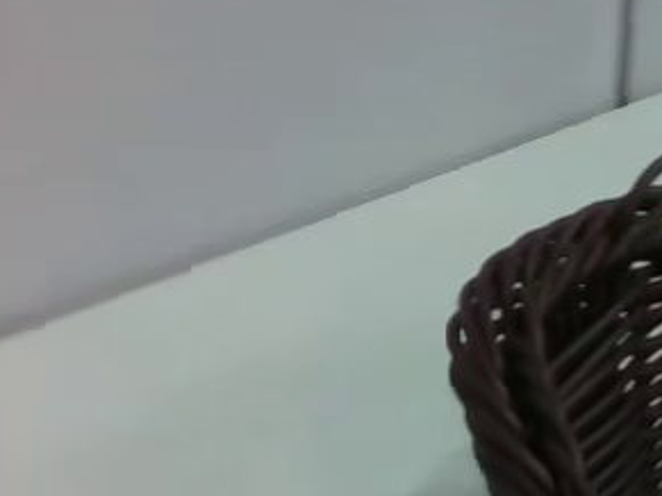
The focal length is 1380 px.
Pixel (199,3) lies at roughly 40 centimeters from the camera.
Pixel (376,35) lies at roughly 43 centimeters from the camera.
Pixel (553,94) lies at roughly 47 centimeters from the camera.
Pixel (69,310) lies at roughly 44 centimeters from the camera.
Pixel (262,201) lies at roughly 45 centimeters from the camera.
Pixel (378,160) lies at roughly 46 centimeters from the camera.
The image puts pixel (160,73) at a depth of 41 centimeters.
